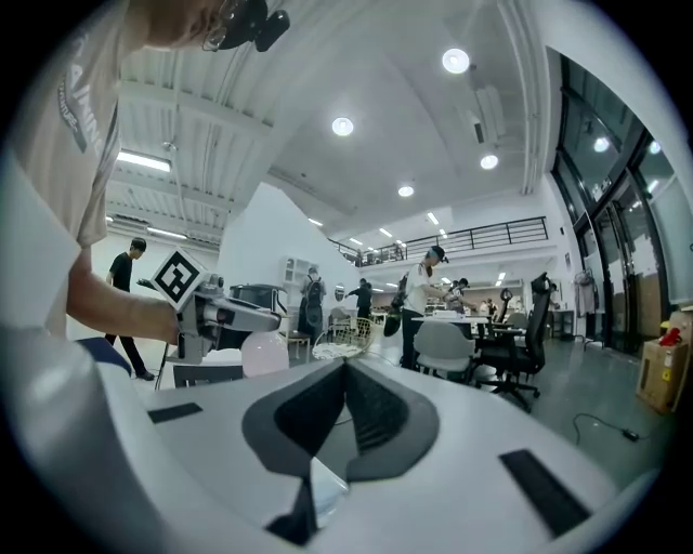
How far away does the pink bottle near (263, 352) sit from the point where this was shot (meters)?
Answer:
0.21
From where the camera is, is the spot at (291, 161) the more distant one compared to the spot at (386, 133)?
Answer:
yep
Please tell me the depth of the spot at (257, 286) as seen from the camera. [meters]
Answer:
2.06
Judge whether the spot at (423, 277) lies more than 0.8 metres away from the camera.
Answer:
yep
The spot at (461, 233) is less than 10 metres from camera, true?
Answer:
yep
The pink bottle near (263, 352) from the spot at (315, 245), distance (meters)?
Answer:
4.17
